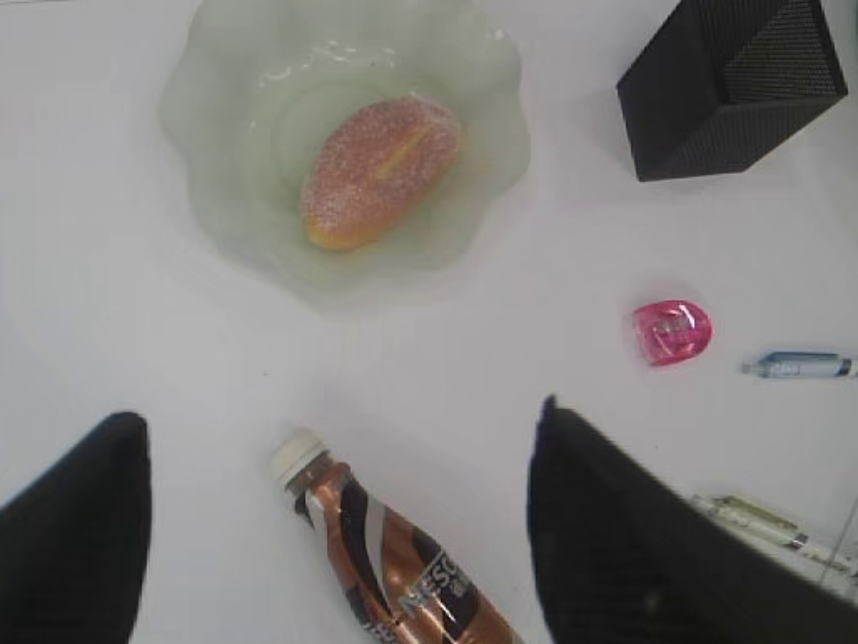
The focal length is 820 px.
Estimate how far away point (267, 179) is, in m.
0.521
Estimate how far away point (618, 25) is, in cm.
56.3
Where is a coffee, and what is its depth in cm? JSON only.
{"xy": [408, 581], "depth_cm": 40.9}
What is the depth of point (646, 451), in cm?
48.4
